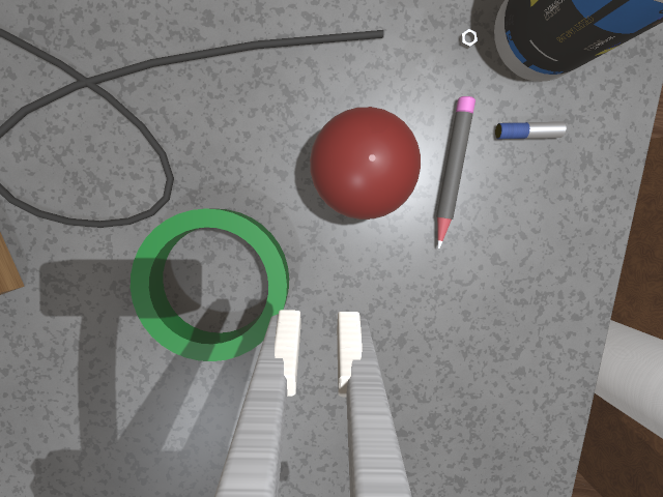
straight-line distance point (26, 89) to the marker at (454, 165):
0.29 m
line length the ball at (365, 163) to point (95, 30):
0.20 m
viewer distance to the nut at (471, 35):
0.27 m
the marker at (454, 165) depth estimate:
0.27 m
